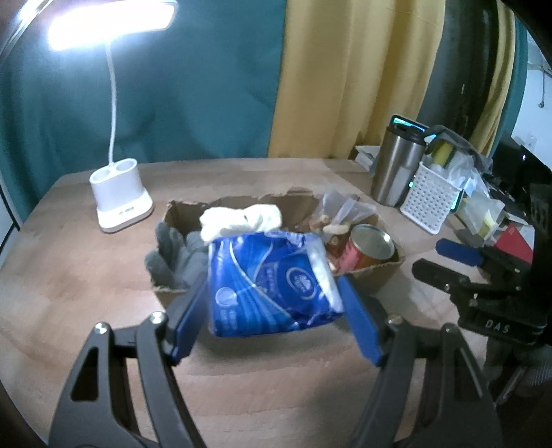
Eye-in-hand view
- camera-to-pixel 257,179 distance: 16.6 in
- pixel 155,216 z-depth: 11.8 in
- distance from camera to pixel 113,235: 10.0 in
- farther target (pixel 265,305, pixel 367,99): pixel 367,99
